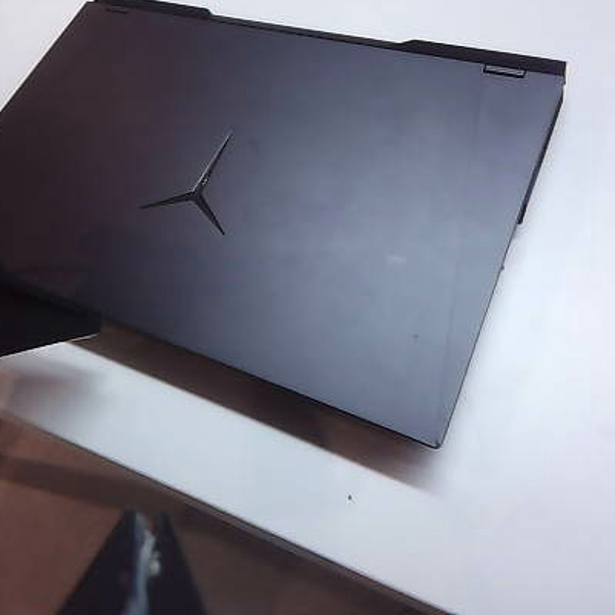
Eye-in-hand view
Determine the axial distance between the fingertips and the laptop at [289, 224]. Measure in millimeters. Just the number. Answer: 291
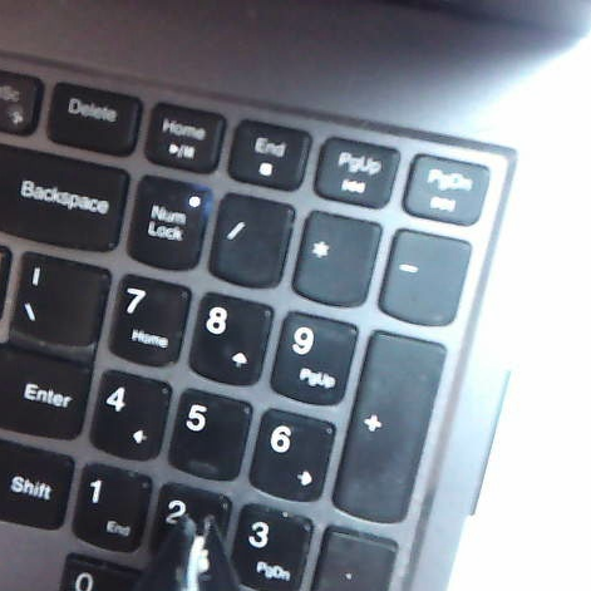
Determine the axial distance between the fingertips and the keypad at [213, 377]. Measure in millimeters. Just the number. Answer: 21
